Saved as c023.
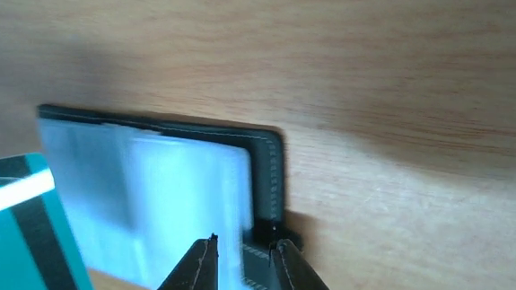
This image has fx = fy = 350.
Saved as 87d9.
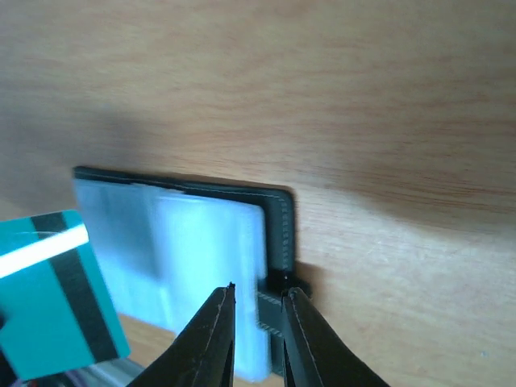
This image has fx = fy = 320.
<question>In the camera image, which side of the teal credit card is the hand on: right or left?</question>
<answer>right</answer>
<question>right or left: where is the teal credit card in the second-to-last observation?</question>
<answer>left</answer>
